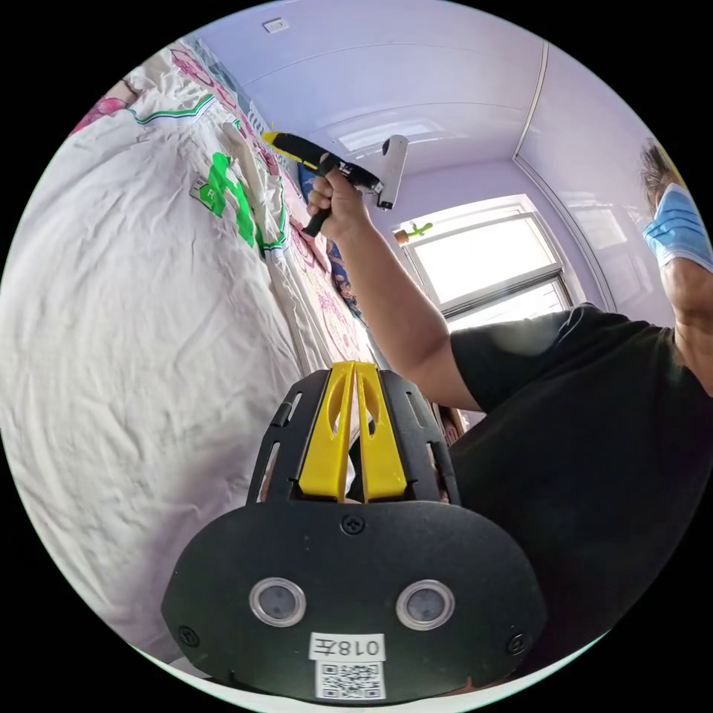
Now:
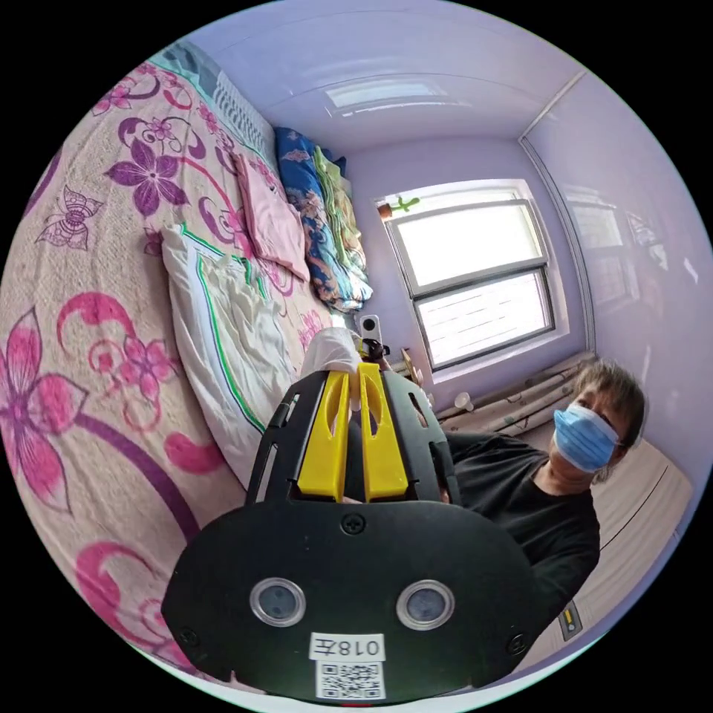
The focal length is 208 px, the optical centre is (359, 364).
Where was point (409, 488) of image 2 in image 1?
on the gripper
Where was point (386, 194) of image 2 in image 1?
[401, 222]
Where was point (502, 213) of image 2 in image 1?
[510, 227]
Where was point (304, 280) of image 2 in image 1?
[326, 270]
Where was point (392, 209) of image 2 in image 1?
[408, 234]
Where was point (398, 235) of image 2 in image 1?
[416, 258]
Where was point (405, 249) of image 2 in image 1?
[424, 270]
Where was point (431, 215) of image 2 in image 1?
[445, 236]
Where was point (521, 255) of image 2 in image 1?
[536, 265]
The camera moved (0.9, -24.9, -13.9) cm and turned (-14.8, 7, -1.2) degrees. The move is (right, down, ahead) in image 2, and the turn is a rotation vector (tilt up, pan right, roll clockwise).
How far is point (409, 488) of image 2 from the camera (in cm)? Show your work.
In image 1: it moves with the camera, so can't triangulate
Depth by eye ~ 6.2 cm
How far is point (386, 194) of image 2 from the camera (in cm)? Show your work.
In image 1: (401, 222)
Lens distortion: too large to triangulate
Depth by eye ~ 147.2 cm
